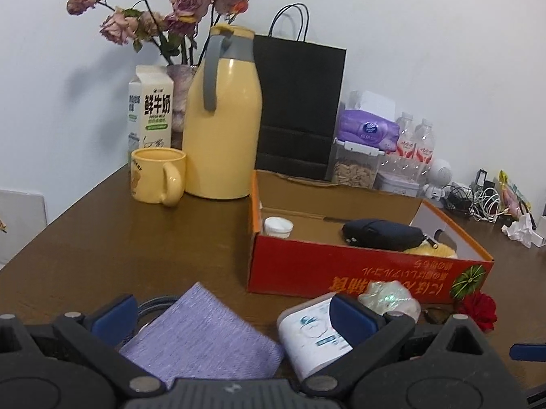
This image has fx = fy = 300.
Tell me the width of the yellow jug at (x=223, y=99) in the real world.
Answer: Roughly 130 mm.
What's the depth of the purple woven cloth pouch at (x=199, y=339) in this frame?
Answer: Roughly 207 mm.
